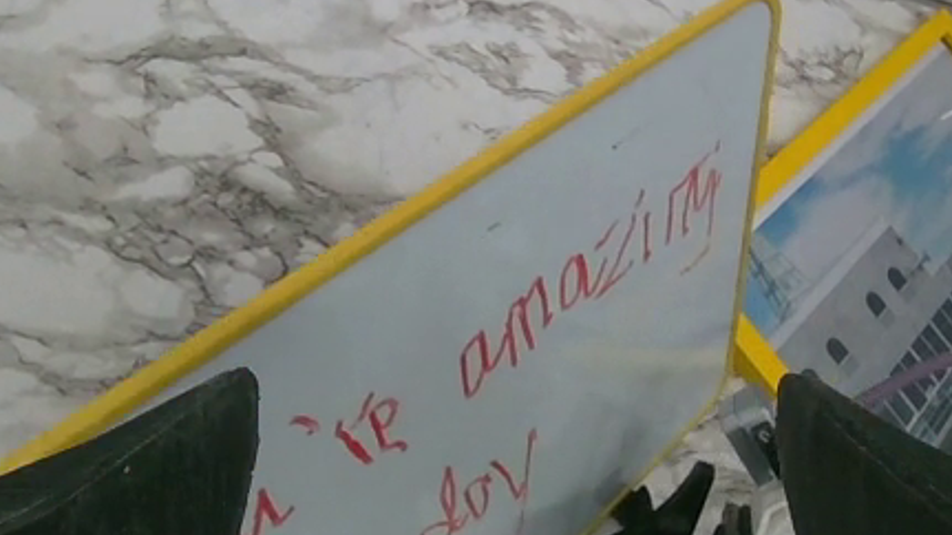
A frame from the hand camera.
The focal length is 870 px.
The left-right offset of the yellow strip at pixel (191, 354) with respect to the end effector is 2.9 inches to the left.
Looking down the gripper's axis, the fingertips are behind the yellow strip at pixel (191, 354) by 1.1 inches.
